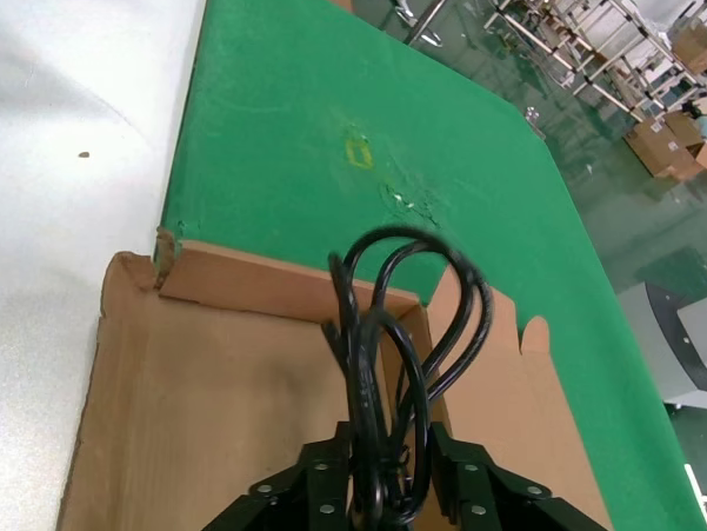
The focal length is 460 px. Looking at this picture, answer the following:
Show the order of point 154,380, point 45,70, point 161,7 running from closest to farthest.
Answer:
1. point 154,380
2. point 45,70
3. point 161,7

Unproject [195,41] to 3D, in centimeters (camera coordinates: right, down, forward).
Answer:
(-15.5, -22.0, 45.3)

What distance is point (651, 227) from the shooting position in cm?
345.9

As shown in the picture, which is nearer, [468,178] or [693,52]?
[468,178]

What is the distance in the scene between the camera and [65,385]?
0.797 ft

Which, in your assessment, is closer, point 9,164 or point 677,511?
point 9,164

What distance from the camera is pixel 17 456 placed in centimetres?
21.8

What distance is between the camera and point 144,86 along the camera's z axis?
1.262ft

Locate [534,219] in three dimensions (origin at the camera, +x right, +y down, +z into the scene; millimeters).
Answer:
(252, -64, 638)

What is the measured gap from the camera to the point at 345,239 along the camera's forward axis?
411mm

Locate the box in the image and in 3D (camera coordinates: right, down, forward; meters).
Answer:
[194, 386], at (-0.093, 0.071, 0.270)

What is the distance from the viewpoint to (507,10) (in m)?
4.270

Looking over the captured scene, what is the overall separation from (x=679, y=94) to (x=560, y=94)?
163.4 centimetres

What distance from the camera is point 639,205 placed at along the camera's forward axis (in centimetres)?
358.5

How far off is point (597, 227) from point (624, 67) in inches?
111.26

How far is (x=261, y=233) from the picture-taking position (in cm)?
36.2

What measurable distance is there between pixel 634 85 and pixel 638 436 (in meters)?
5.424

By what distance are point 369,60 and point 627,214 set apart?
11.166ft
